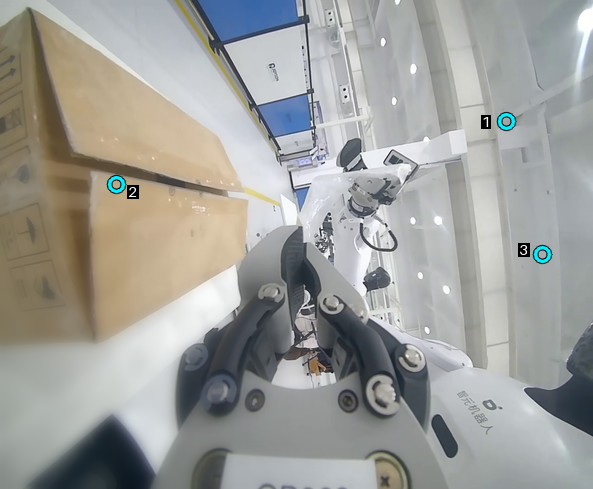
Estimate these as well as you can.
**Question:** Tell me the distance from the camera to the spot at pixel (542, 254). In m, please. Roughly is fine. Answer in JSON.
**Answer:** {"answer_m": 3.9}

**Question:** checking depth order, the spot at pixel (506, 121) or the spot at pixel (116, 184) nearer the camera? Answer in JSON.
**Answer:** {"answer": "spot at pixel (116, 184)"}

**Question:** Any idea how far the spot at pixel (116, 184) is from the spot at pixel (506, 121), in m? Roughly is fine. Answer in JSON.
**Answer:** {"answer_m": 5.9}

